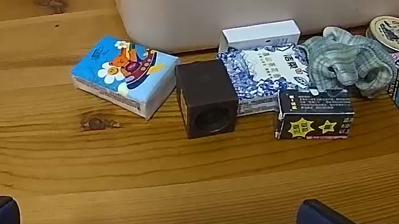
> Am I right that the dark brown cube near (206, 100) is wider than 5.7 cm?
no
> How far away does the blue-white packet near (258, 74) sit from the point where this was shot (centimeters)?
28.4 cm
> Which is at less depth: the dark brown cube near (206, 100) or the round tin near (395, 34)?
the dark brown cube
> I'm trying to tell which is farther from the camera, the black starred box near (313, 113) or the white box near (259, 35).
the white box
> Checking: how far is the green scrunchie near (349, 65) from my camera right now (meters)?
0.259 m
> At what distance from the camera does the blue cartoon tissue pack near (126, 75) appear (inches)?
11.3 in
